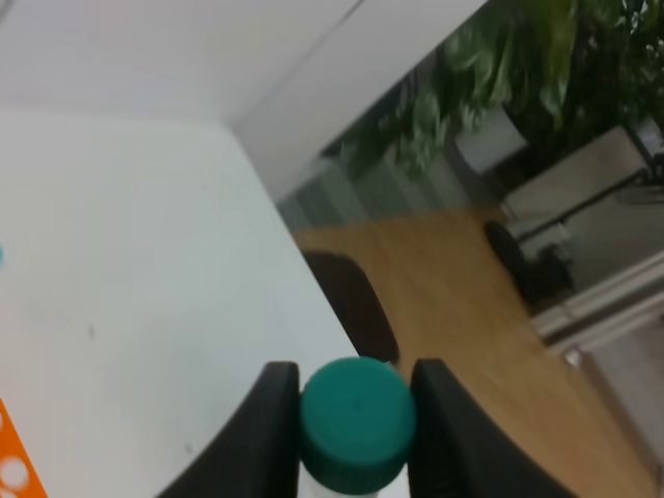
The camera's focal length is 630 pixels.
viewer distance to the surface at (249,354) (centimeters) = 56.0
farther from lens, the surface at (57,155) or the surface at (261,420) = surface at (57,155)
which nearer the surface at (161,269) vs the surface at (532,188) = surface at (161,269)
the surface at (122,296)–the surface at (57,155) distance (centimeters) = 13.7
estimated 3D distance, the surface at (261,420) to the surface at (249,354) (centimeters) = 47.4
the surface at (92,199) depth estimate (centimeters) = 52.9
Euclidean the surface at (532,188)–the surface at (92,199) (centimeters) = 409.2
measured depth of the surface at (122,296) (centimeters) = 49.4
